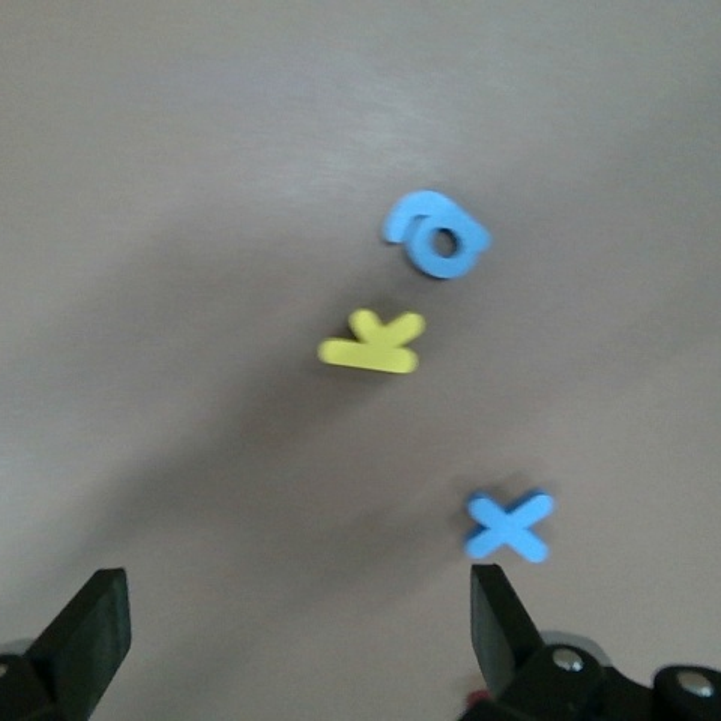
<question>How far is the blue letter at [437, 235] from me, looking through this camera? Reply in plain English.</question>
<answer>It's about 8.1 in away.</answer>
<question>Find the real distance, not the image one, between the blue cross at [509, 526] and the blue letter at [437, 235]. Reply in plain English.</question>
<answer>4.5 in or so.</answer>
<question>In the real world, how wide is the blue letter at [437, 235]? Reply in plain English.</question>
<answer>Approximately 1.3 in.</answer>
